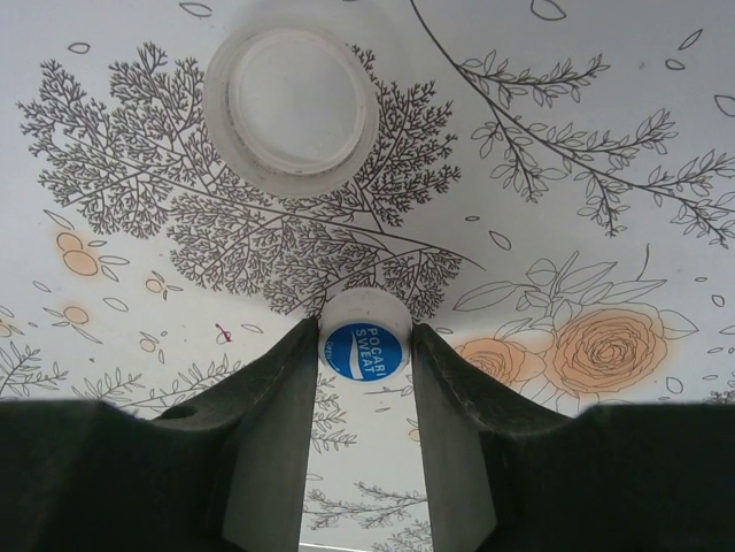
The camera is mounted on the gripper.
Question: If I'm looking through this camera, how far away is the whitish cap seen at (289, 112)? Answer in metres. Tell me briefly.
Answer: Roughly 0.117 m.

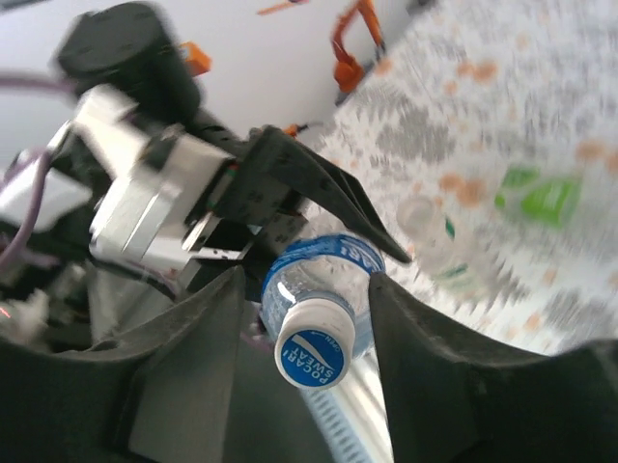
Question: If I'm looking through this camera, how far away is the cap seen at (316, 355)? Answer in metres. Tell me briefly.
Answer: Roughly 0.141 m.

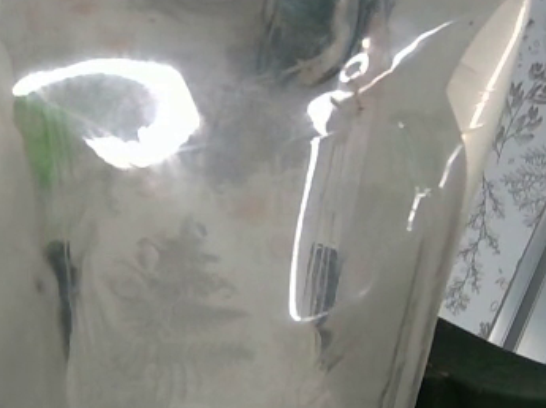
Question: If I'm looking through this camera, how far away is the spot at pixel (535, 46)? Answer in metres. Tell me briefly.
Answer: Roughly 0.500 m.

